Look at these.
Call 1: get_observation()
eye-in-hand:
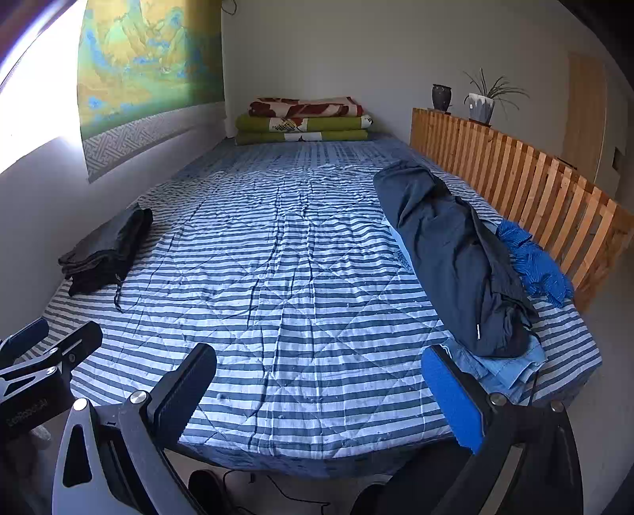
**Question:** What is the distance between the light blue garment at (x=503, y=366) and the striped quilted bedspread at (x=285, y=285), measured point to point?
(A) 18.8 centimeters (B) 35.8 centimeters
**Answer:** (B) 35.8 centimeters

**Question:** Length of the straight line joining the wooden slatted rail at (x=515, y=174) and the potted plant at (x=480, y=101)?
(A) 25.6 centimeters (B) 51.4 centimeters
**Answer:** (B) 51.4 centimeters

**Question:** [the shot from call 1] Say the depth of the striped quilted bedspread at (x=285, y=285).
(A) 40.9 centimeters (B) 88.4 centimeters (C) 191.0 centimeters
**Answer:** (A) 40.9 centimeters

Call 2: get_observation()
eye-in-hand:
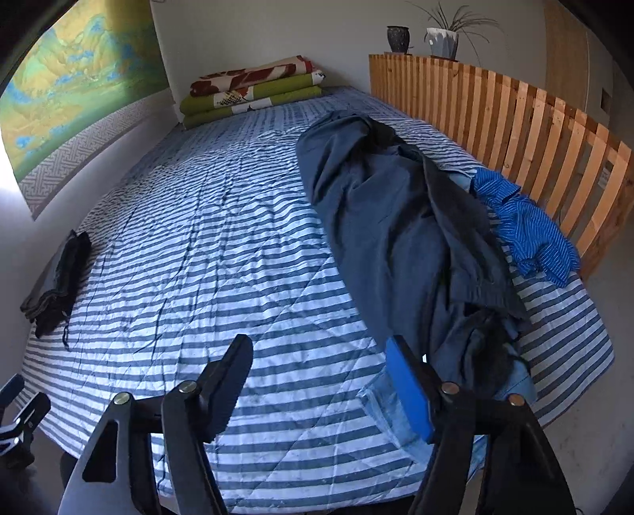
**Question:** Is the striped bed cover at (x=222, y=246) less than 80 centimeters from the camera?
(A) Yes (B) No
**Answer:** (A) Yes

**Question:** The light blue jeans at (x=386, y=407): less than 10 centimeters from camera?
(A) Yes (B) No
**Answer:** (B) No

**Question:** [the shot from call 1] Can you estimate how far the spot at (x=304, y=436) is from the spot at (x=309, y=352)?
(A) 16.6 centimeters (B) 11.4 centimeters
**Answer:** (B) 11.4 centimeters

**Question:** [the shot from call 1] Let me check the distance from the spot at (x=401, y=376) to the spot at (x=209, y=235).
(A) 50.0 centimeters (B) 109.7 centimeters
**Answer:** (A) 50.0 centimeters

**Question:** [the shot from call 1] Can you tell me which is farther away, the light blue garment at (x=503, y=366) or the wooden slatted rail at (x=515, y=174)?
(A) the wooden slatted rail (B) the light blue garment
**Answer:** (A) the wooden slatted rail

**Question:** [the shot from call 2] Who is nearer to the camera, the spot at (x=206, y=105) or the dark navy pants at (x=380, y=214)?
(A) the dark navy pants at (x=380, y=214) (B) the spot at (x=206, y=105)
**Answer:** (A) the dark navy pants at (x=380, y=214)

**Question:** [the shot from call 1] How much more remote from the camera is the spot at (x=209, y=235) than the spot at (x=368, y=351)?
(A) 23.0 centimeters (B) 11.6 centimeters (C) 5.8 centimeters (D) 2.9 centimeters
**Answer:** (A) 23.0 centimeters

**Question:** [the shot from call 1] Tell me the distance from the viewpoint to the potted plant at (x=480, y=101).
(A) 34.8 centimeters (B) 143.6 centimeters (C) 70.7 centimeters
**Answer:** (C) 70.7 centimeters

